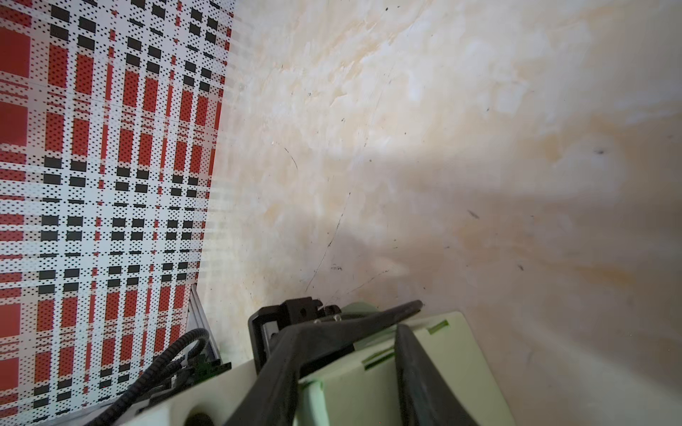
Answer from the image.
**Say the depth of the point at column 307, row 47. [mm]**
About 298 mm.

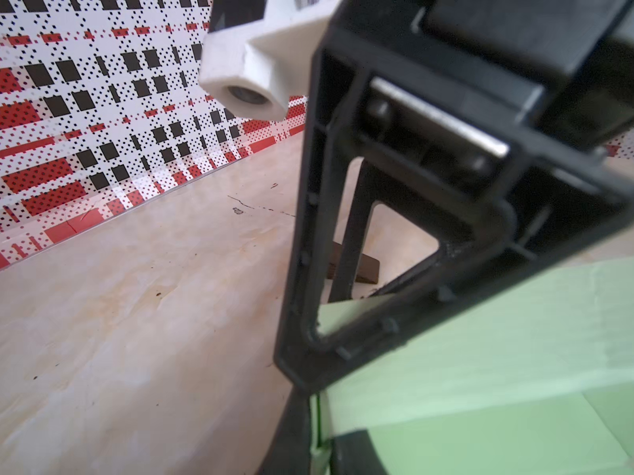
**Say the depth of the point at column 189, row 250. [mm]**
About 307 mm.

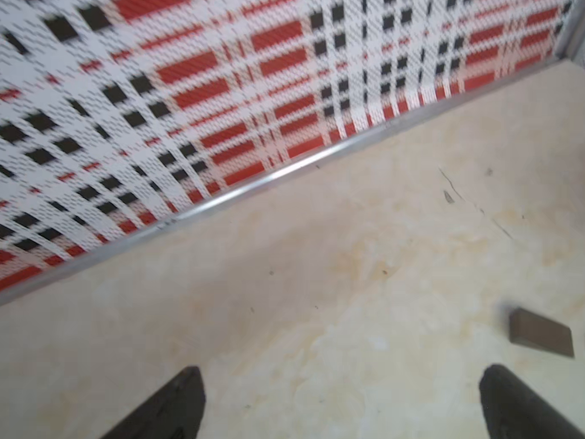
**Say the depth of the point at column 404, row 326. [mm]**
About 309 mm.

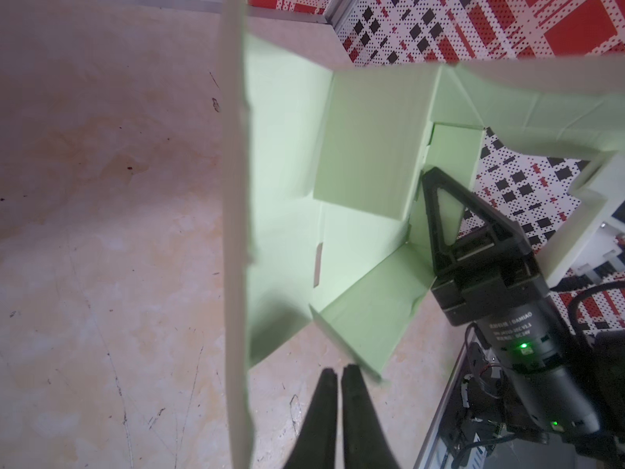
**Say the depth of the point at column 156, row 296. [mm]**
About 283 mm.

